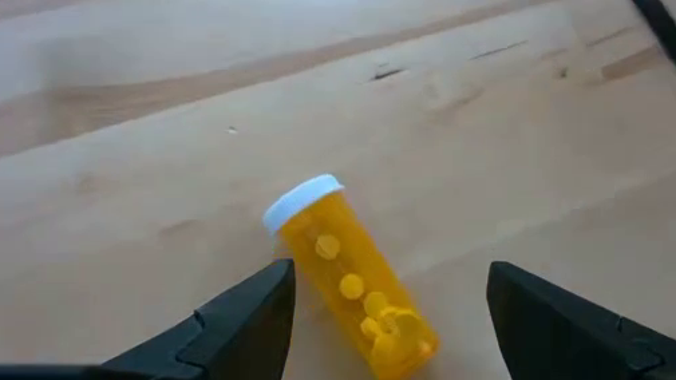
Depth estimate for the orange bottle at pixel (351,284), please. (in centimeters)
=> About 12.7 centimeters from the camera.
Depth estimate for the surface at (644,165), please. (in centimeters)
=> About 15.8 centimeters from the camera.
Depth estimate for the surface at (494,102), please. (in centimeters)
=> About 16.5 centimeters from the camera.
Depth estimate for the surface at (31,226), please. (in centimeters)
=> About 14.5 centimeters from the camera.
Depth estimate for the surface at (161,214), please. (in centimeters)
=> About 14.7 centimeters from the camera.
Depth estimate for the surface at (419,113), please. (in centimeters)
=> About 16.2 centimeters from the camera.
